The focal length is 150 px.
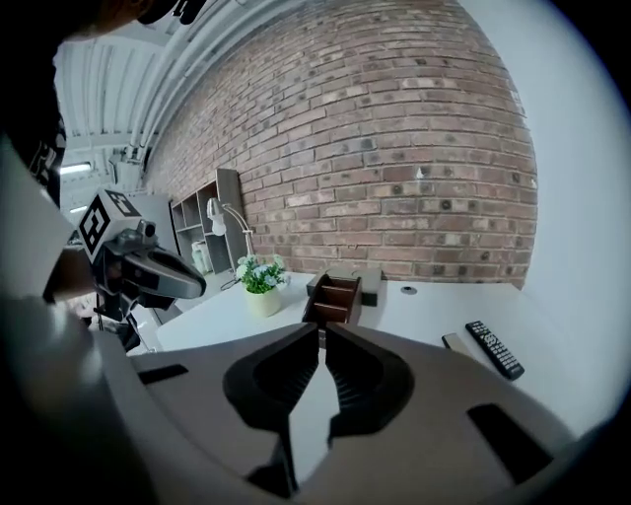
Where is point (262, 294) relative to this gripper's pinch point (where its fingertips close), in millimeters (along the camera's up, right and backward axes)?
(-75, -162, -314)

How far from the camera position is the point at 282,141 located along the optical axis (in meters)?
0.581

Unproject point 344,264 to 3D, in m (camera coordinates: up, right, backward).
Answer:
(-0.057, 0.109, -0.635)

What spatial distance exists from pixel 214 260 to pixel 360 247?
2.932 feet

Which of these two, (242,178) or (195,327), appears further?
(242,178)

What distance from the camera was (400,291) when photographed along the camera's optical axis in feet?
1.587

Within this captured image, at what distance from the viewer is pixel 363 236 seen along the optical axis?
22.34 inches

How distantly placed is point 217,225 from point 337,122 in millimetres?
593

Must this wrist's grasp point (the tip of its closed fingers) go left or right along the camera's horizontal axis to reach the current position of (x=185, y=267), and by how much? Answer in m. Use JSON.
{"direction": "left", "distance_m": 0.184}

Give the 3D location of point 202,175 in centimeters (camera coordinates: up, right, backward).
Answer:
(58.0, -88.5, -88.7)

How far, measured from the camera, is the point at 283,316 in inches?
17.05

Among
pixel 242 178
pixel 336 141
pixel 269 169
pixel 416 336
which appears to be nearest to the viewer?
pixel 416 336

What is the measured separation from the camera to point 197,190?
0.715m

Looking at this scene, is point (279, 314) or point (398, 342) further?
point (279, 314)

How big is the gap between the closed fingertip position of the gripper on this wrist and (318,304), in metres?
0.238

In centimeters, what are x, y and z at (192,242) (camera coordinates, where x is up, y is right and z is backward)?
(8.7, -117.4, -114.0)

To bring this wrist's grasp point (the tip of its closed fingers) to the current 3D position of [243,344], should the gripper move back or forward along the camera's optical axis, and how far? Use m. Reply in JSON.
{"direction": "back", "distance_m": 0.043}

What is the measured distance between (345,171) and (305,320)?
52.0 centimetres

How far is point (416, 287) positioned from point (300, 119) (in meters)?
0.832

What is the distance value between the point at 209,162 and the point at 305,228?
899 millimetres

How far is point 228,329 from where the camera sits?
1.245ft

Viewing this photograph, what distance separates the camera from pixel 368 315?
1.312 ft

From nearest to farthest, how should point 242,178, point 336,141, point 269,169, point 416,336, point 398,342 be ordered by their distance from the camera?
1. point 398,342
2. point 416,336
3. point 336,141
4. point 269,169
5. point 242,178

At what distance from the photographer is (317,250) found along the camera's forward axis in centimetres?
66.8

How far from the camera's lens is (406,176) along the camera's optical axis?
44.2cm

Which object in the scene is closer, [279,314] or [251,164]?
[279,314]

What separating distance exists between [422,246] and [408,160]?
0.310 meters
